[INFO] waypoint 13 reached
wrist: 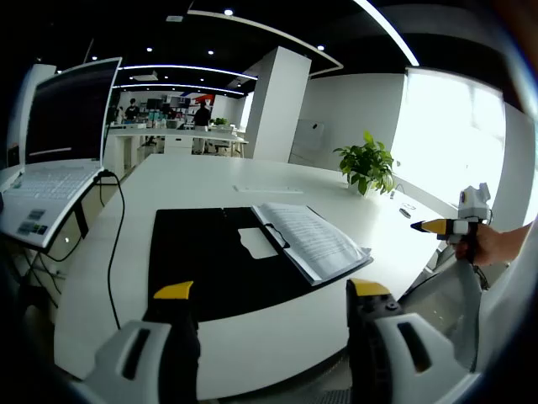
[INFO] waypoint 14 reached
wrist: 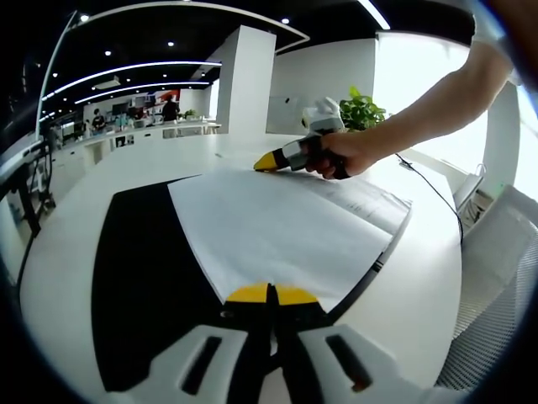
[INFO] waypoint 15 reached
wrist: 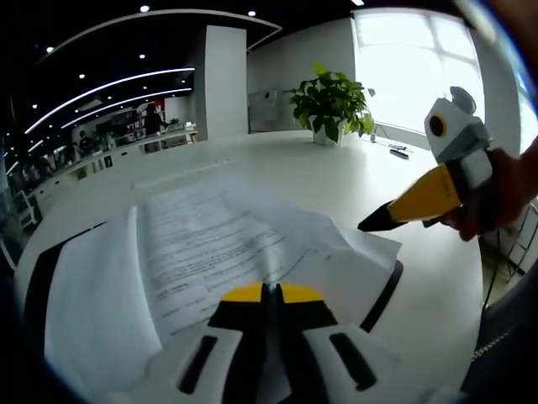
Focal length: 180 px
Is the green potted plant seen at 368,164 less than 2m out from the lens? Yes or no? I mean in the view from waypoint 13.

Yes

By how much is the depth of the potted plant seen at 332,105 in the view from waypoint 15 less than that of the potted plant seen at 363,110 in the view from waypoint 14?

0.17m

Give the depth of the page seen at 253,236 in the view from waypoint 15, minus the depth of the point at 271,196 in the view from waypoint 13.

-0.49m

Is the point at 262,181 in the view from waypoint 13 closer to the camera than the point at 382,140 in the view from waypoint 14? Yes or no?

No

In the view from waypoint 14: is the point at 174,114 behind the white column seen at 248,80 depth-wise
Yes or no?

Yes

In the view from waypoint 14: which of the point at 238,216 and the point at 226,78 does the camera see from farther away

The point at 226,78

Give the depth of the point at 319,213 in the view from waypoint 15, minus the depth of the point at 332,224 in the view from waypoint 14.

0.03m

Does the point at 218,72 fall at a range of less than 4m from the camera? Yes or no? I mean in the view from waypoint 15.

Yes

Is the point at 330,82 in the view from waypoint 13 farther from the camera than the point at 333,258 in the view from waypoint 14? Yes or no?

Yes

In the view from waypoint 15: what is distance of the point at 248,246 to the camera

0.15m

